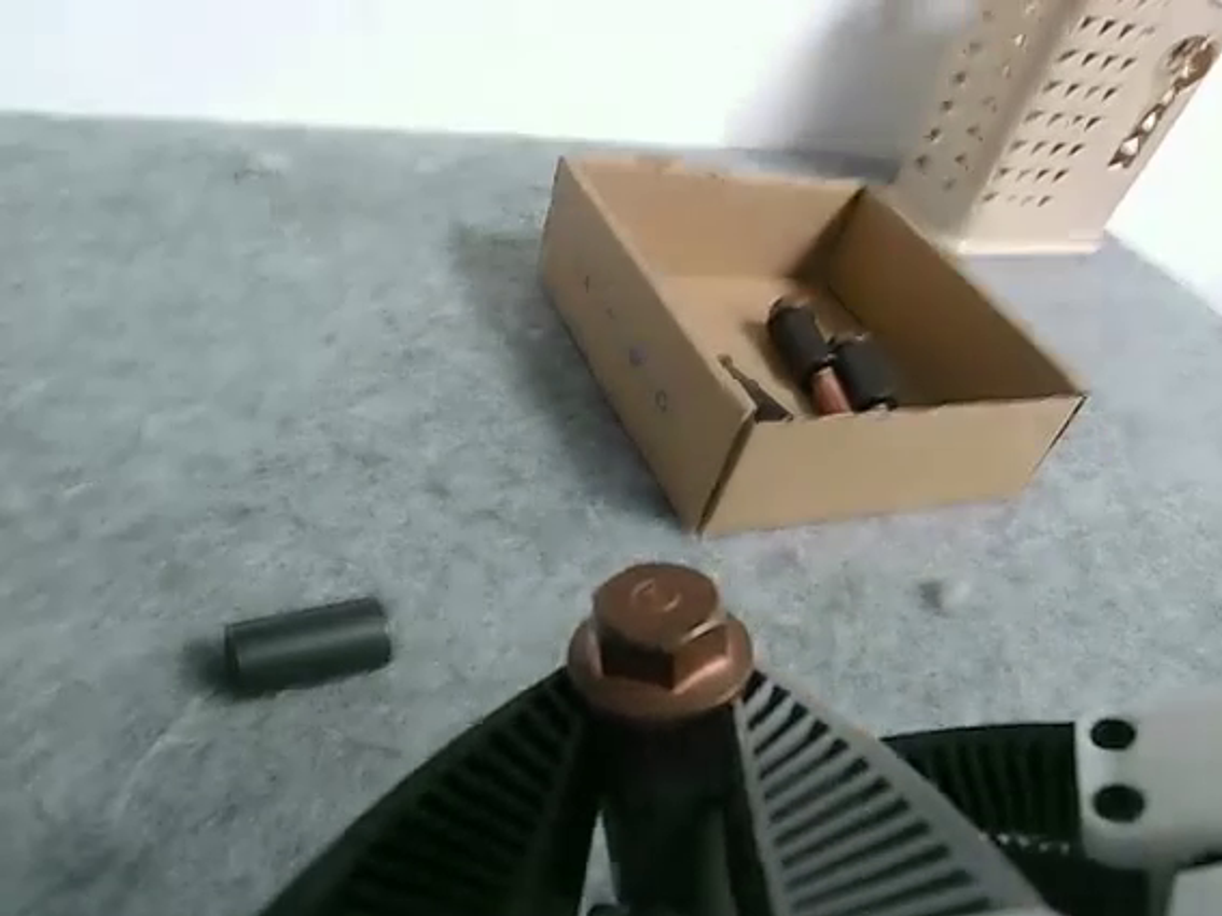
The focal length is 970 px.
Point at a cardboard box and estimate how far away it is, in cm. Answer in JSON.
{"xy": [669, 257], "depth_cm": 41.1}
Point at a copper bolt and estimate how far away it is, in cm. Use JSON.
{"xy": [658, 656], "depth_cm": 11.1}
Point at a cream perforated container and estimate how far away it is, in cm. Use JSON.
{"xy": [1057, 98], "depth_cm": 48.3}
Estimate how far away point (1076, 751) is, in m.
0.132
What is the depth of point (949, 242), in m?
0.535
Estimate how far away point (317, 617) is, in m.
0.227
